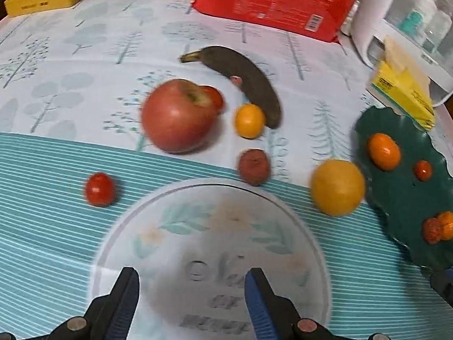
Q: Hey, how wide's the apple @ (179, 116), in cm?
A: It measures about 6.4 centimeters.
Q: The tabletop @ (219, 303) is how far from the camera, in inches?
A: Roughly 7.5 inches.
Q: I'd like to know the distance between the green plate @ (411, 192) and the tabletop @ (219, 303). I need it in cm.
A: 28.5 centimeters
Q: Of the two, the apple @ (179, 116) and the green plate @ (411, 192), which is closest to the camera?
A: The apple is nearer.
